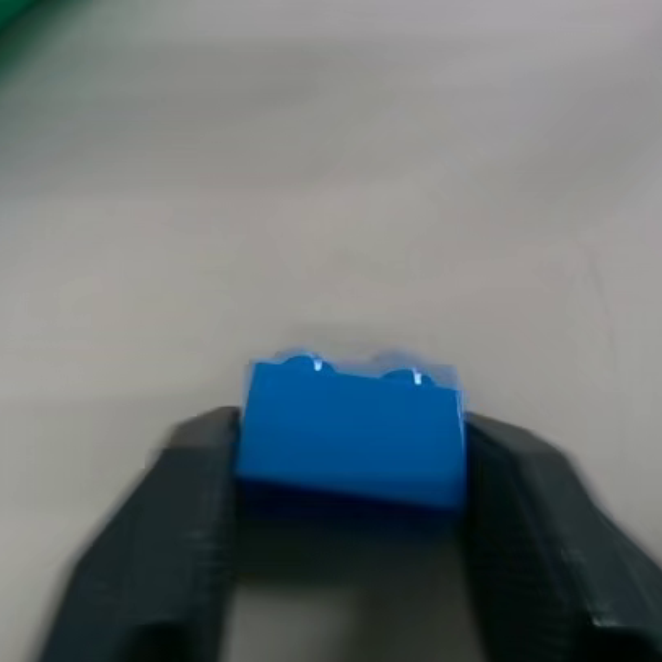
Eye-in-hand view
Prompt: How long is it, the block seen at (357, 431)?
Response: I'd guess 1.2 in.

